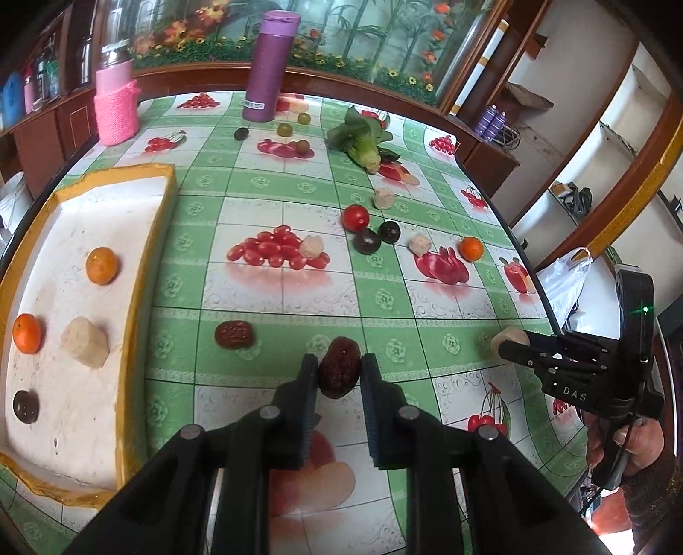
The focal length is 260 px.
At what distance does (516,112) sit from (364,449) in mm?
1848

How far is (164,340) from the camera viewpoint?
164 mm

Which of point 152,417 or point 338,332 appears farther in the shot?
point 338,332

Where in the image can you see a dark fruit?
(25, 405)

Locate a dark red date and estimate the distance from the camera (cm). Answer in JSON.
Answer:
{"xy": [338, 372], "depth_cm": 11.3}

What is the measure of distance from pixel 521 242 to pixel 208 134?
1.531 m

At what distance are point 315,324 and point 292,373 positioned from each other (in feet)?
0.150

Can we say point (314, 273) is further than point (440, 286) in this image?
No

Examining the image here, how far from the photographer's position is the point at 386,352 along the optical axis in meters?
0.218

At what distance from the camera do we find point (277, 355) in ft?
0.618

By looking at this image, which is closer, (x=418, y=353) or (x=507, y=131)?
(x=418, y=353)

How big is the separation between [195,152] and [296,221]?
0.199 m

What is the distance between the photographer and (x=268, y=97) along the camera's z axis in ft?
1.148

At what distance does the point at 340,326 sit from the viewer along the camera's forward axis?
0.218 metres

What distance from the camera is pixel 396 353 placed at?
221mm

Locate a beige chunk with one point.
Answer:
[86, 341]

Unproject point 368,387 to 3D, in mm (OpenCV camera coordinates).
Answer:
(12, 35, 94)

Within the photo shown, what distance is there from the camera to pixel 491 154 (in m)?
1.150

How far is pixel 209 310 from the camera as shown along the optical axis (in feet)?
0.621

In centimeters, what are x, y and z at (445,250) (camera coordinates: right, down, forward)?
(14.4, -5.8, 32.6)
